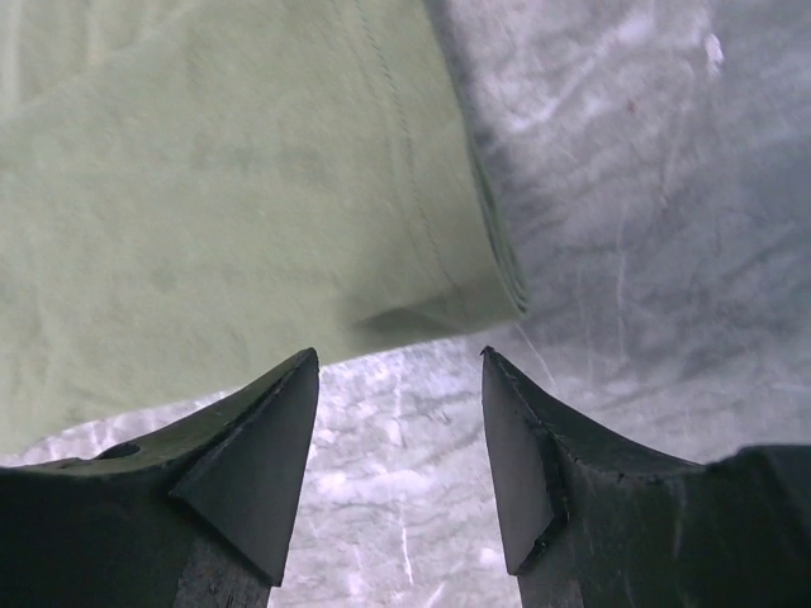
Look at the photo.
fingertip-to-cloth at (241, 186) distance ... 8.0 cm
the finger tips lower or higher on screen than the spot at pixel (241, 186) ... lower
